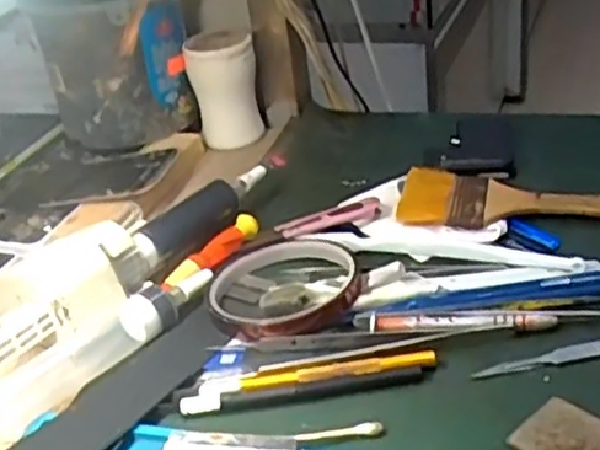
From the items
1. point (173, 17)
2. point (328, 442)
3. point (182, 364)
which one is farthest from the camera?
point (173, 17)

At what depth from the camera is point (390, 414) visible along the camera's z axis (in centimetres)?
35.3

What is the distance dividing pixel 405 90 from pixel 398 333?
0.958m

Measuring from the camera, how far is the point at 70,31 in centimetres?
56.1

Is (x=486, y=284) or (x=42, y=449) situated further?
(x=486, y=284)

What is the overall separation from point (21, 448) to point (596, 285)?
28.9 cm

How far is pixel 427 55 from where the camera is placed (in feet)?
4.012

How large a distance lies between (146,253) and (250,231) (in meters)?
0.073

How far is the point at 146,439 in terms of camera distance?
36.0cm

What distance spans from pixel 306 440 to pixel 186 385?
0.239 ft

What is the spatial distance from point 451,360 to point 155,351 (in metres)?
0.152

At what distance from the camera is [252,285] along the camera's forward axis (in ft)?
1.489

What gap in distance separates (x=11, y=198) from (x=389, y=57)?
79.1 centimetres

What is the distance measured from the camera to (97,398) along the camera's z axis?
38.0 centimetres

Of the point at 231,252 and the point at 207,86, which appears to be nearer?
the point at 231,252

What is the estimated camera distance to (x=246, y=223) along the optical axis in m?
0.497

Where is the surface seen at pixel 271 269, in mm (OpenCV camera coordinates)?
(-17, 26, 461)

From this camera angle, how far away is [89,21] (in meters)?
0.555

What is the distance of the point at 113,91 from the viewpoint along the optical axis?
1.933 ft

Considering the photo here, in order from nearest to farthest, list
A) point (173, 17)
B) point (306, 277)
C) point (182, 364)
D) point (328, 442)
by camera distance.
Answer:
point (328, 442) → point (182, 364) → point (306, 277) → point (173, 17)

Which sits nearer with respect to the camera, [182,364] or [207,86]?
[182,364]

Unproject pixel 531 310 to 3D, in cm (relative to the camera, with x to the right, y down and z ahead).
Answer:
(11.8, 4.4, 39.6)

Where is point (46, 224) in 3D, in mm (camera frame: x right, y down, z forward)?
(-172, 0, 537)
